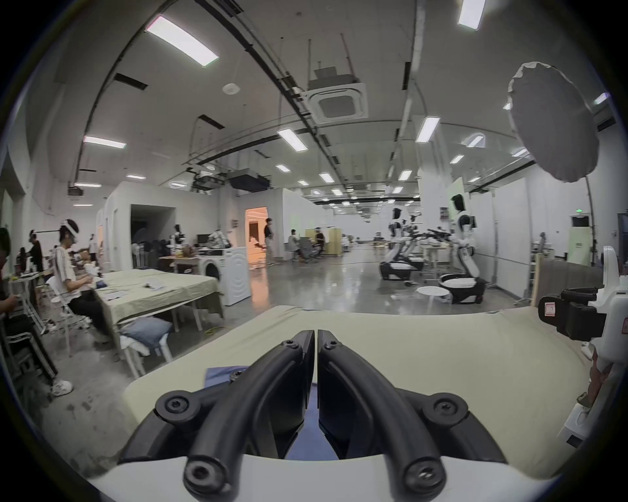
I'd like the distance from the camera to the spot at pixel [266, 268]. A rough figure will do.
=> Approx. 6.1 m.
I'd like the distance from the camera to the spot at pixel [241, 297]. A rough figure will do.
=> Approx. 2.8 m.
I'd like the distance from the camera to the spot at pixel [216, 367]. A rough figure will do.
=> Approx. 0.6 m.
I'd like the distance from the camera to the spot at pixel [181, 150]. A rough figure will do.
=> Approx. 6.0 m.
